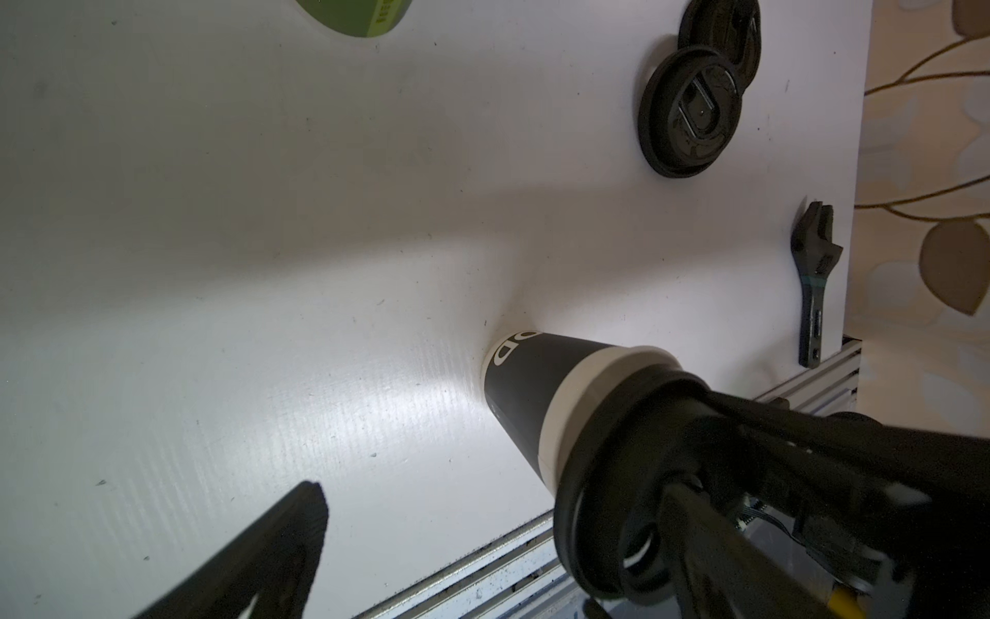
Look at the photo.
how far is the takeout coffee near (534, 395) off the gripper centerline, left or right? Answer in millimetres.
Right by 22 mm
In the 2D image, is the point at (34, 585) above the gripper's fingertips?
No
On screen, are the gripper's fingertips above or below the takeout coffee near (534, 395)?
Below
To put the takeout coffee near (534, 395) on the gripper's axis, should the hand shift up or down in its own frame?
Down
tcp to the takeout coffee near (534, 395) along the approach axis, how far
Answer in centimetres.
About 7.7 cm
